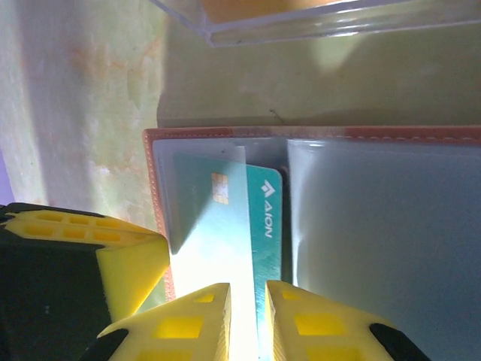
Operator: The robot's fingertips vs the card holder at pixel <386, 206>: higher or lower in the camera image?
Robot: Lower
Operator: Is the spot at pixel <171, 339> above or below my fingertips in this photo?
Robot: Below
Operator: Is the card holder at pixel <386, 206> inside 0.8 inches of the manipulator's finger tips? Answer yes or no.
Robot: No
